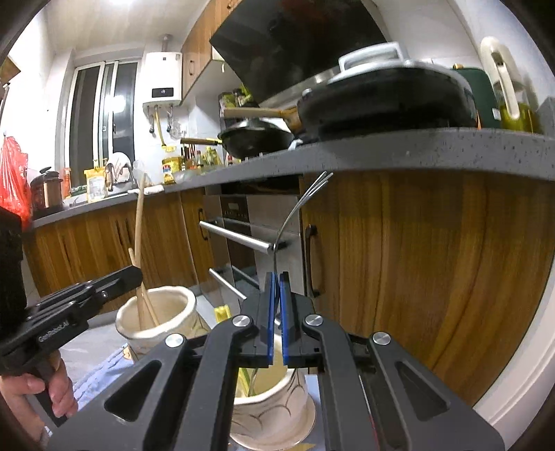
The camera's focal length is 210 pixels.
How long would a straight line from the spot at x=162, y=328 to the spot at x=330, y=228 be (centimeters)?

approx. 29.9 cm

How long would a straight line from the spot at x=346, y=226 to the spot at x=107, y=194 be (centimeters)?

approx. 169.9 cm

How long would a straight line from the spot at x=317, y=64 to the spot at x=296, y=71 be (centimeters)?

approx. 13.2 cm

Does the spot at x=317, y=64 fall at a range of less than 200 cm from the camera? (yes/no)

yes

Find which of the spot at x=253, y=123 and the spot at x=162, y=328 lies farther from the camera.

the spot at x=253, y=123

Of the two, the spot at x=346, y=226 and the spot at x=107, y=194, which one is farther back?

the spot at x=107, y=194

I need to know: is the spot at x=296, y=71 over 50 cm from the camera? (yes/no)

yes

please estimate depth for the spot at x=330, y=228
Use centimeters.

approx. 35.9 cm

